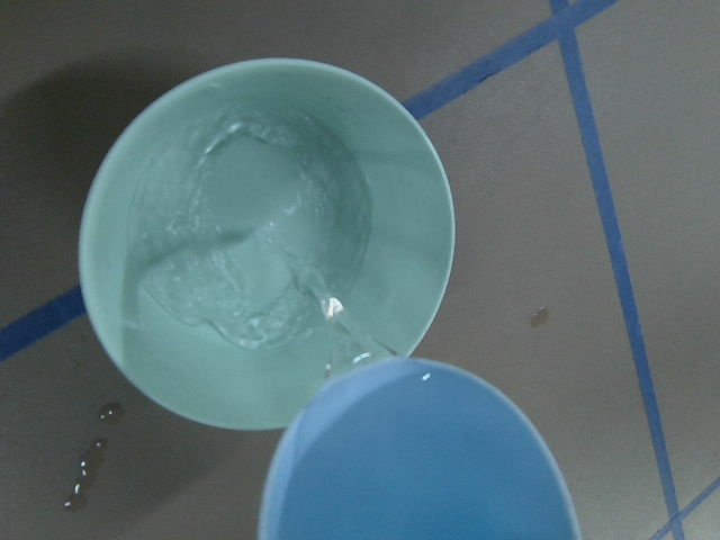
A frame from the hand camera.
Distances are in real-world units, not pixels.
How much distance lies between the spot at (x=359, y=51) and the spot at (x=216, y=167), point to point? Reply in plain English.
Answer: My estimate is 2.8 in.
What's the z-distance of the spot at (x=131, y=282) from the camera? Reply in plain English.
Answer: About 6.9 in from the camera.
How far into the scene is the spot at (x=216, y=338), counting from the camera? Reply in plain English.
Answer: The depth is 7.9 in.
